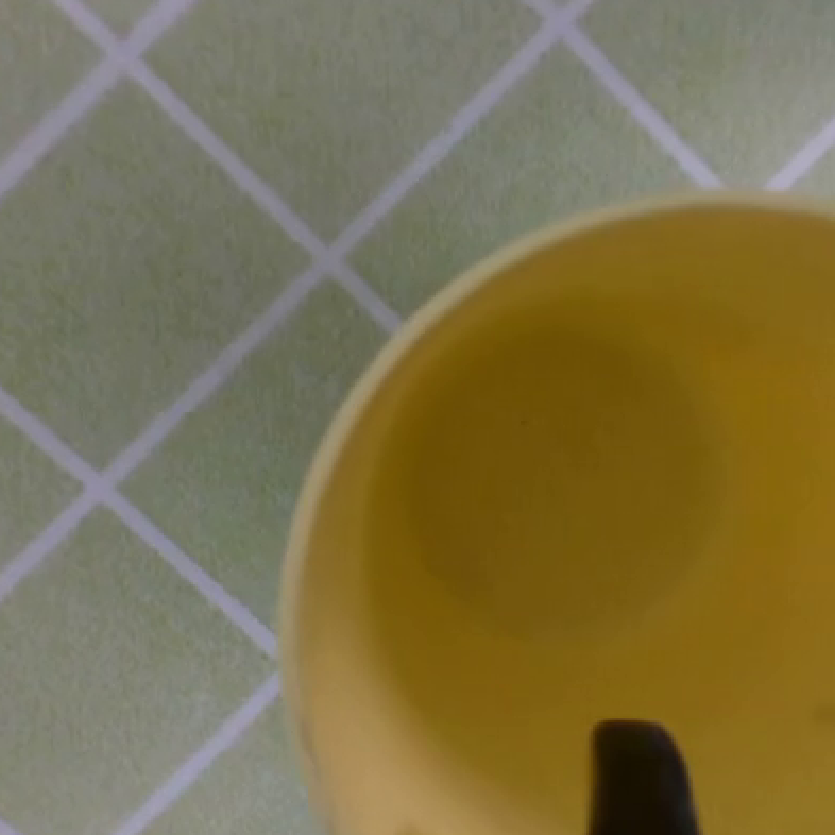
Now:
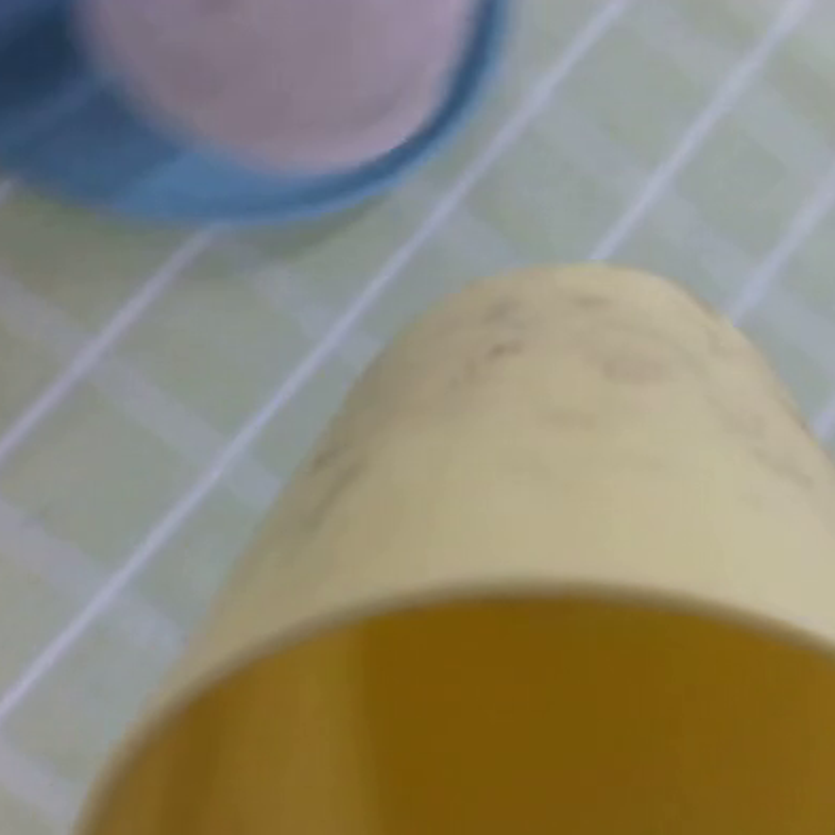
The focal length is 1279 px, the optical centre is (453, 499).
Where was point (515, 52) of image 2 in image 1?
out of view
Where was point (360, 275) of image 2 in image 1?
out of view
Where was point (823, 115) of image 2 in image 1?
out of view
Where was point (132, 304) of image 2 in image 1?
[828, 113]
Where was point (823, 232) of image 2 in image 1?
out of view
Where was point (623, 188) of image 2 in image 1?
out of view
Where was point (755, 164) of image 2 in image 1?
out of view
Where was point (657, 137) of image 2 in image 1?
out of view
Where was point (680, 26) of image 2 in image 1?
out of view
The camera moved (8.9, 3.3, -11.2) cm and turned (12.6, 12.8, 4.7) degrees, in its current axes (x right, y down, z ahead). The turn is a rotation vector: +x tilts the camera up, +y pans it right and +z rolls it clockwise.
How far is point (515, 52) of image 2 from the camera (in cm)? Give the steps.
Same point in image 1: out of view, so can't triangulate
Estimated depth ≈ 36.7 cm
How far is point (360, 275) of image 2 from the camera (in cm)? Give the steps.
Same point in image 1: out of view, so can't triangulate
Estimated depth ≈ 34.3 cm
